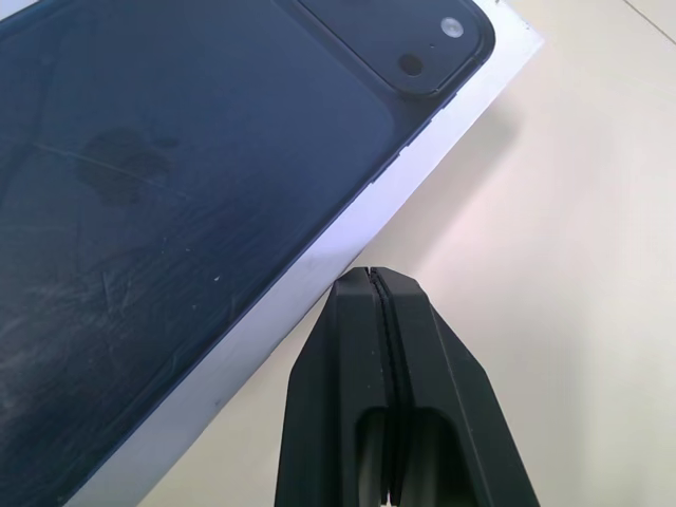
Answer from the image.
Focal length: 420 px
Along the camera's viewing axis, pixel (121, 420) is 2.9 inches out.
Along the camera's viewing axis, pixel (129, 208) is 3.3 inches out.
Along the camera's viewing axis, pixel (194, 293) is 3.2 inches out.
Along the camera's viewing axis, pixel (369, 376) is 2.4 inches out.
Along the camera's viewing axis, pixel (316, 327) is 3.1 inches out.
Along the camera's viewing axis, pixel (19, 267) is 3.1 inches out.
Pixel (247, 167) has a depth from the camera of 3.6 inches.
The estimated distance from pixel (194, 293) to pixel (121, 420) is 1.0 inches.
